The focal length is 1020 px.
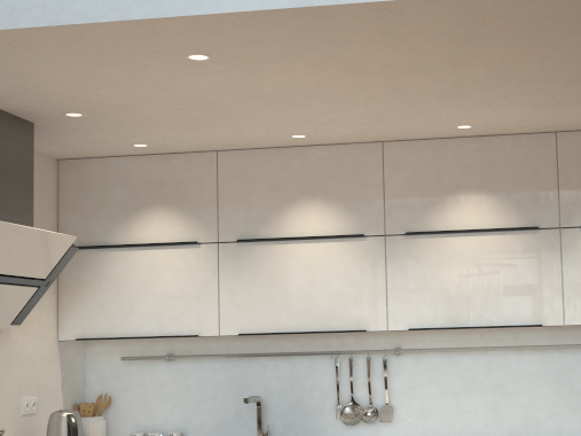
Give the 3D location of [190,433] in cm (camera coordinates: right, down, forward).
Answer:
(-53, 115, 549)

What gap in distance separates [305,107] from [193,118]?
0.53 m

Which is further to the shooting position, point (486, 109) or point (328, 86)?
point (486, 109)

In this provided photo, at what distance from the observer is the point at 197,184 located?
5.30 meters

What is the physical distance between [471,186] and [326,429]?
1.49 m

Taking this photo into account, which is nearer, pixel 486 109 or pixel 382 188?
pixel 486 109

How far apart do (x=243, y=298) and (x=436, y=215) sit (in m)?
1.06

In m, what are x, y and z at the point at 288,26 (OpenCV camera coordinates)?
(0.00, -0.60, 3.25)

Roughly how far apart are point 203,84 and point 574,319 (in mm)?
2107

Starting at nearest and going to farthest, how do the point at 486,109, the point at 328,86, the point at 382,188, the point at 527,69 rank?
the point at 527,69
the point at 328,86
the point at 486,109
the point at 382,188

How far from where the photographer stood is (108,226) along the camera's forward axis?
540 centimetres

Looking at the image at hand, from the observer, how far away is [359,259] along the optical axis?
5.04 metres

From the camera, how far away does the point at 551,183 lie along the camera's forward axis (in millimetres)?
4846

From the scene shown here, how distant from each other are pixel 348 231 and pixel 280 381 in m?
0.93

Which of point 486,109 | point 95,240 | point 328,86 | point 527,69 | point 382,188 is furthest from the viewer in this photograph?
point 95,240

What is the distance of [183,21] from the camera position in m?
3.20

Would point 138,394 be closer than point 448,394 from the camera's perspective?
No

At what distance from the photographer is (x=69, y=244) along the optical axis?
4.74 meters

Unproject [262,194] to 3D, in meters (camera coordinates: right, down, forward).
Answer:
(-0.14, -0.12, 5.20)

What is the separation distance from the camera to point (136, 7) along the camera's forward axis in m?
3.19

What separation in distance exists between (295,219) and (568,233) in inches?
53.7

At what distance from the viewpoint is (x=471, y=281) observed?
4889 mm

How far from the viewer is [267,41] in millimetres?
3405
